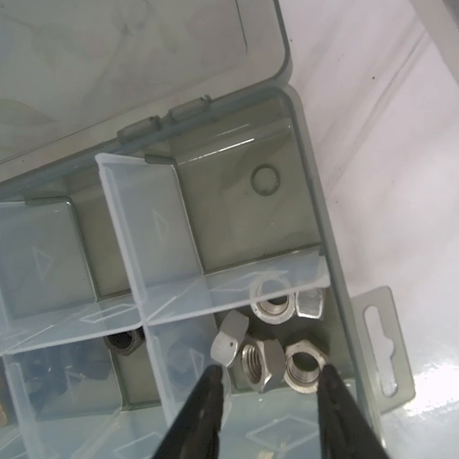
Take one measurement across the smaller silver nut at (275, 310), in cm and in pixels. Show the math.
Actual span ≈ 2.0 cm
Endpoints: (256, 315), (295, 306)
Apparent span = sqrt((295 - 256)^2 + (315 - 306)^2) = 40 px
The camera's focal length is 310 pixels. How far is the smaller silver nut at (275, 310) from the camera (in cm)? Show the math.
Depth = focal length * actual span / apparent span = 310 * 2.0 / 40 = 15.5 cm
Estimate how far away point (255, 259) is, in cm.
16.4
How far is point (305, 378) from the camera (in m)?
0.15
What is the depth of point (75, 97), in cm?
18.3
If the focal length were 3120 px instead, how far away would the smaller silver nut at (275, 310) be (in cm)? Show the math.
Depth = focal length * actual span / apparent span = 3120 * 2.0 / 40 = 156.0 cm
